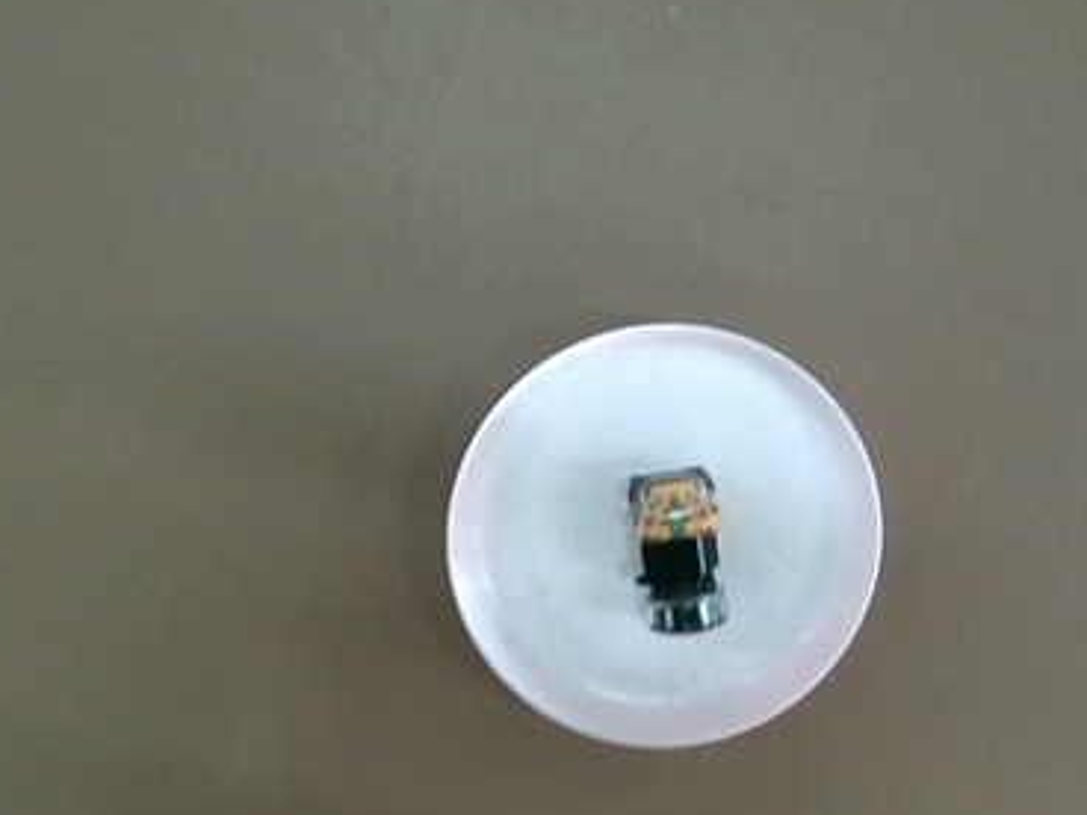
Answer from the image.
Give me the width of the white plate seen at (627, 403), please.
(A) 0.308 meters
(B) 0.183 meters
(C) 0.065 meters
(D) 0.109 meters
B
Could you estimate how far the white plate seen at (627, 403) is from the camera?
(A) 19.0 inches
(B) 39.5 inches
A
